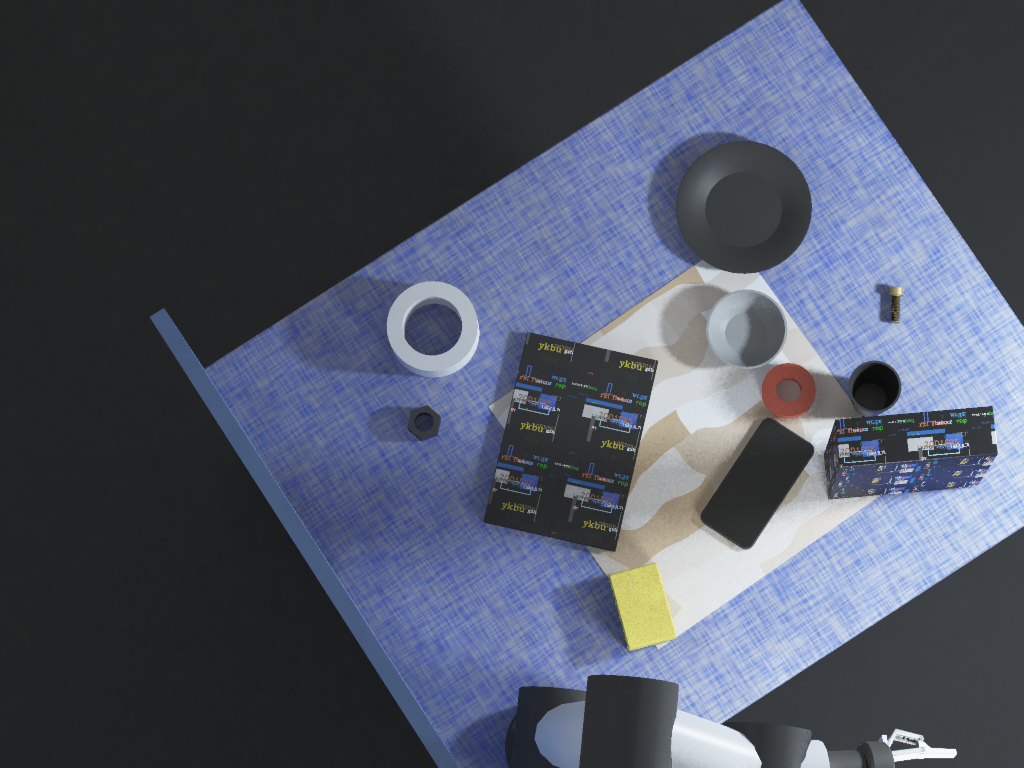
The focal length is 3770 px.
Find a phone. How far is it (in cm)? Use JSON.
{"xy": [757, 483], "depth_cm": 475.7}
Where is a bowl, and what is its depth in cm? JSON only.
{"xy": [746, 329], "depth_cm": 479.4}
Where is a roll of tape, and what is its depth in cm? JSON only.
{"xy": [792, 375], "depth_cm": 476.7}
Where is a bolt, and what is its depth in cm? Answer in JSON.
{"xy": [895, 303], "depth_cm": 478.4}
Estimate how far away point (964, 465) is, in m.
4.55
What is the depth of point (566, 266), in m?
4.82
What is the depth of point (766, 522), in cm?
474.8
